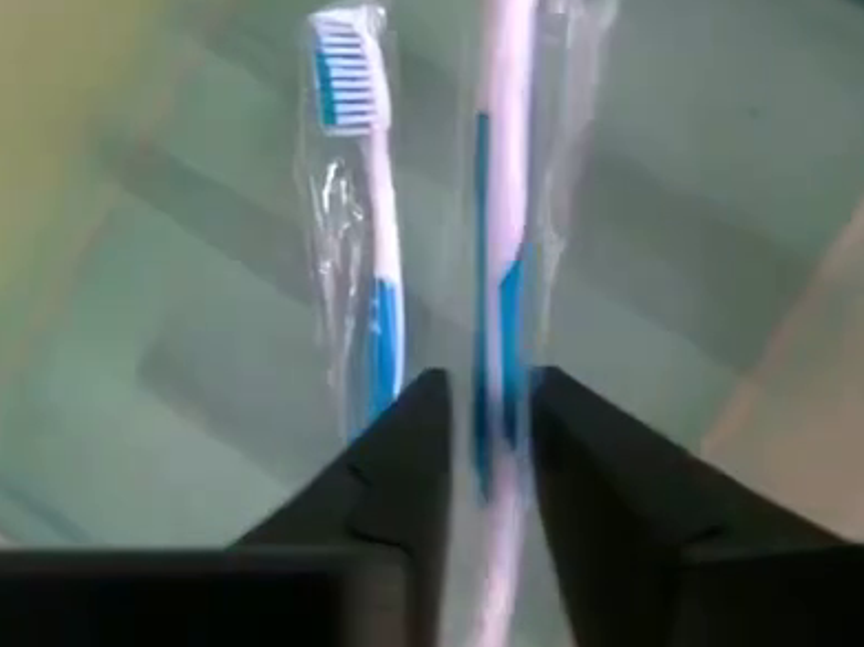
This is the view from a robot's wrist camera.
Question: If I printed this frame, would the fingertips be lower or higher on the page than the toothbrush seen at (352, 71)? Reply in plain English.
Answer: The fingertips are lower in the frame.

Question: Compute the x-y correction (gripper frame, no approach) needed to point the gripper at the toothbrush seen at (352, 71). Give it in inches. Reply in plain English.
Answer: The sideways and vertical offset from the gripper's axis to the toothbrush seen at (352, 71) is 1.1 in left and 1.6 in up.

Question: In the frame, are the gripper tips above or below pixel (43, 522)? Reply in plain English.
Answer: The gripper tips appear above pixel (43, 522) in the frame.

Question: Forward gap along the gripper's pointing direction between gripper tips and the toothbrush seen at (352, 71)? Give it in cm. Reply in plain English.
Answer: The toothbrush seen at (352, 71) lies ahead of the gripper tips, along the gripper axis, by 7.2 cm.

